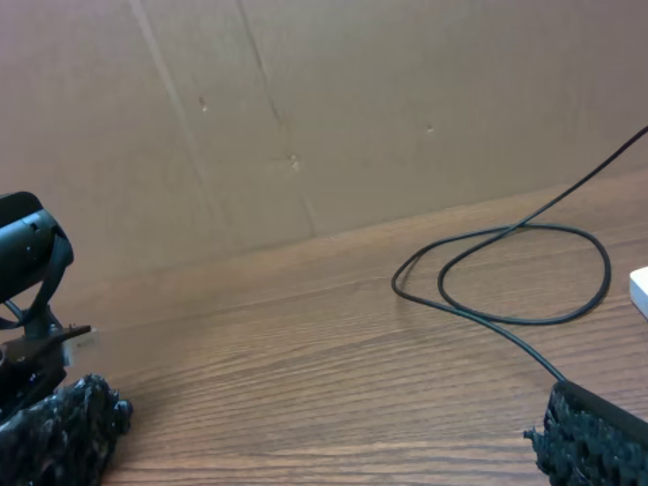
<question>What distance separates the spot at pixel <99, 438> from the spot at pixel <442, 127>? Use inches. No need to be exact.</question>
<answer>approx 21 in</answer>
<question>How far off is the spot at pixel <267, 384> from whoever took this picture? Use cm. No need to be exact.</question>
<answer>I'd say 39 cm.</answer>
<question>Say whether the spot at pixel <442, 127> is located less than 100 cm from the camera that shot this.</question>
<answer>yes</answer>
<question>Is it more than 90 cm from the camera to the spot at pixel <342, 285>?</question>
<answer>no</answer>
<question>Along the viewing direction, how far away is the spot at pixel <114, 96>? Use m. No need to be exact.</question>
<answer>Somewhere near 0.62 m.</answer>
